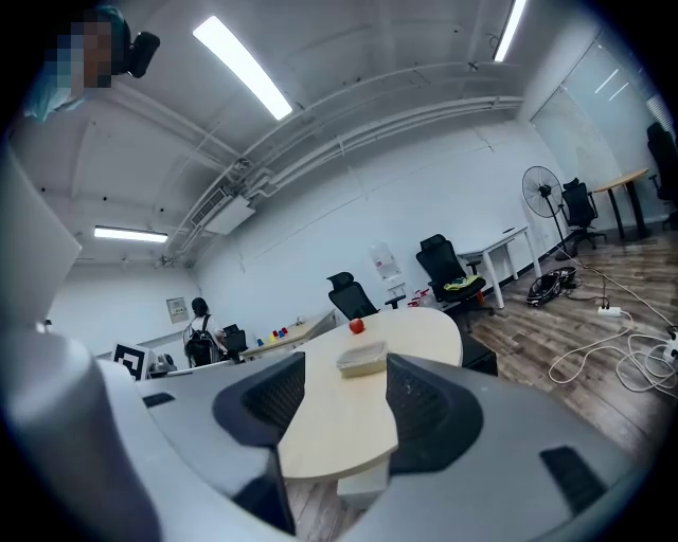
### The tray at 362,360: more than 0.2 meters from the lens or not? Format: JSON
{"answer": true}

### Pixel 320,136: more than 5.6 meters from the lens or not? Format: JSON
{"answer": false}

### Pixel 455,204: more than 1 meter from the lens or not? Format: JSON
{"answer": true}

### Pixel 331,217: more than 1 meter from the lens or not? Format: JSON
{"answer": true}

